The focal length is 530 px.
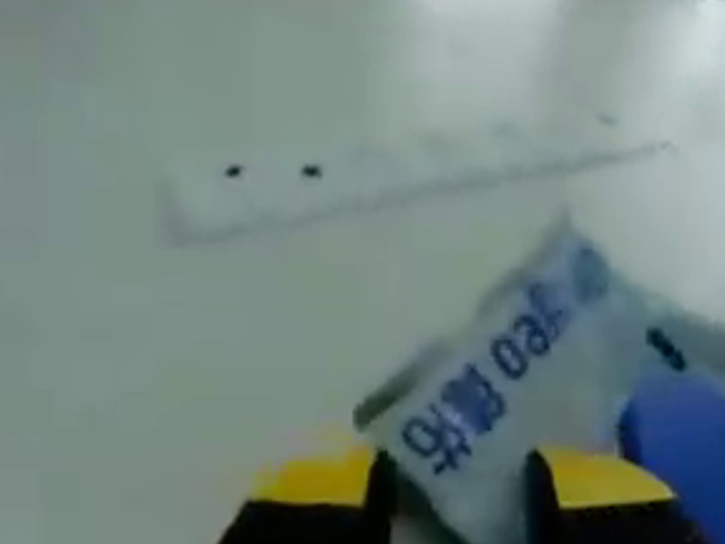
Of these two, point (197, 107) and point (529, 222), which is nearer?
point (529, 222)

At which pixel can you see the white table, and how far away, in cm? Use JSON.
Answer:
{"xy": [6, 263], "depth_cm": 16.7}

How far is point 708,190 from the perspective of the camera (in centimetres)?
24.4

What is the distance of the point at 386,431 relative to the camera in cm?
11.2

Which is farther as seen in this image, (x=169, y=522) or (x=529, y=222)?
(x=529, y=222)

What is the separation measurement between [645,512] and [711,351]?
3.85 inches

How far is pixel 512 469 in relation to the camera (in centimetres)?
11.0

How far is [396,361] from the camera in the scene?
0.153 meters

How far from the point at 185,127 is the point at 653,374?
0.225 meters

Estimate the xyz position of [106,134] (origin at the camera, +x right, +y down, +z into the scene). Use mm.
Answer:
(-128, -63, 236)

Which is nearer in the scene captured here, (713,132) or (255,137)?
(255,137)

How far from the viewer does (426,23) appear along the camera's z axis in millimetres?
402

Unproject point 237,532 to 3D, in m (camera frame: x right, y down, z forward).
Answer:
(-0.024, 0.048, 0.088)

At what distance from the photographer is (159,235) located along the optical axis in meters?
0.186

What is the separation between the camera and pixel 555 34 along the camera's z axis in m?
0.429

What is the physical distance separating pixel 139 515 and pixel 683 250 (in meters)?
0.223

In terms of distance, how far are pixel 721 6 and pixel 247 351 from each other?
1.298 meters

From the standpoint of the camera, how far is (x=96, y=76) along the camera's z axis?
287mm
